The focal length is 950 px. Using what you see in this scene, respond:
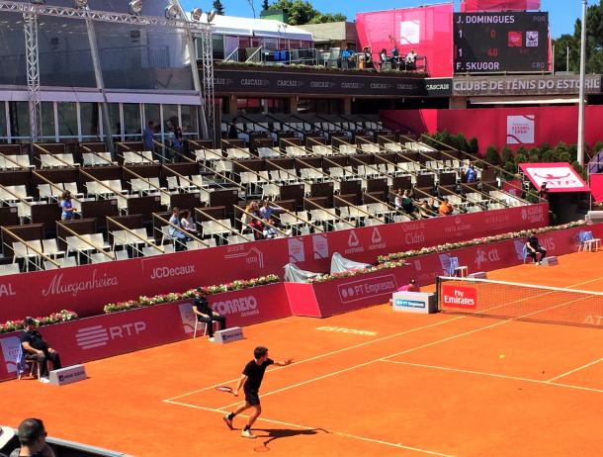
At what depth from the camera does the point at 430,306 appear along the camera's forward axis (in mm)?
29266

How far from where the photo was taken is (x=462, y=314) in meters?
29.1

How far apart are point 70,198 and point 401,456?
18192 millimetres

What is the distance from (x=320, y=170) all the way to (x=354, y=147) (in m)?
5.23

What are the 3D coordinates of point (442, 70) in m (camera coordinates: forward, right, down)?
(57.56, 8.50, -9.51)

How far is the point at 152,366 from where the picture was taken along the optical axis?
22562 mm

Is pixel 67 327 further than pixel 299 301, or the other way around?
pixel 299 301

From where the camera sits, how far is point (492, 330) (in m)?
26.2

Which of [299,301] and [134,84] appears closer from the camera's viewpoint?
[299,301]

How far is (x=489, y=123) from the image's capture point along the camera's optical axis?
5409cm

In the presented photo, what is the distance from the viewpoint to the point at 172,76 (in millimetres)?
42469

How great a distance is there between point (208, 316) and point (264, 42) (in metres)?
31.5

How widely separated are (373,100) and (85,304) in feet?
120

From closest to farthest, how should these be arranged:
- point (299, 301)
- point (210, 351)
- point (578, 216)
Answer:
point (210, 351) → point (299, 301) → point (578, 216)

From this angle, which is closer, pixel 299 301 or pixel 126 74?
pixel 299 301

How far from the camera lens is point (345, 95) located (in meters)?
52.7

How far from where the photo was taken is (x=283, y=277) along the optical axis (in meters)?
30.8

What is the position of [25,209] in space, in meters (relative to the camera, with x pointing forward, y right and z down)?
(29.31, -8.49, -0.59)

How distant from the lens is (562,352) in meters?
23.2

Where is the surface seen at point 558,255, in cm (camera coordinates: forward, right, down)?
(4247, 1142, 121)

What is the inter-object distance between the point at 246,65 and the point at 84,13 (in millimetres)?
11579

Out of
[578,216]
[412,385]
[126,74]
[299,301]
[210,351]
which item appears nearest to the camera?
[412,385]

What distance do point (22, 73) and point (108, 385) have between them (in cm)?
1919
